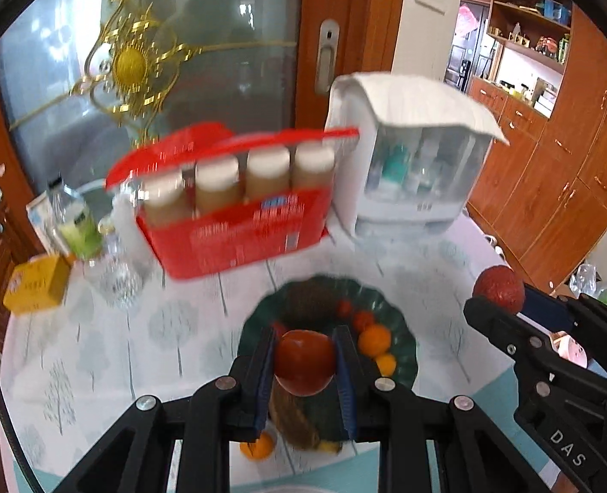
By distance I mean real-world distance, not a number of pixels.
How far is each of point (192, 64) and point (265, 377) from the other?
488 mm

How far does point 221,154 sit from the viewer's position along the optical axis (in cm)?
28.9

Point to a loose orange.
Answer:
[258, 446]

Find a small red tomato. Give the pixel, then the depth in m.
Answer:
[304, 362], 0.101 m

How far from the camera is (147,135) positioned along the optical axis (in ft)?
1.348

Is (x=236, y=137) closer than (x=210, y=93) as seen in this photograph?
Yes

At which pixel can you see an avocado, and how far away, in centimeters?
(310, 298), 33.6 centimeters

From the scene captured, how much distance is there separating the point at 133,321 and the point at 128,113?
370 millimetres

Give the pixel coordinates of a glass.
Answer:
(115,273)

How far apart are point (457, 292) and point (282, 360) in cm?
44.4

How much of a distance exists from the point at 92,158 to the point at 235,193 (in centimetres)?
36.2

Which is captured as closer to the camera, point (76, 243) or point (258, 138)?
point (258, 138)

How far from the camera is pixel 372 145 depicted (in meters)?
0.343

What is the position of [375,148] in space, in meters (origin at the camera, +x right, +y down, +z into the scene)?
(0.101, -0.139, 0.347)

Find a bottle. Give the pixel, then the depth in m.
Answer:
(76, 226), 0.345 m

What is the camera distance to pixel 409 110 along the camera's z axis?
0.305 metres

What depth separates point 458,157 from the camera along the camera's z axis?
38.6 centimetres

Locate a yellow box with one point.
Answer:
(38,282)

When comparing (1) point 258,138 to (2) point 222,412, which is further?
(1) point 258,138

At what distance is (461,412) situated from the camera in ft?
0.187

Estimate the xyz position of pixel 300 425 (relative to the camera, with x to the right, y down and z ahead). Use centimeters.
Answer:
(-0.3, 18.6, 23.1)

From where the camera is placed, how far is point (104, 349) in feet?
1.000

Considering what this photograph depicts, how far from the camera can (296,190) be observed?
1.143 ft
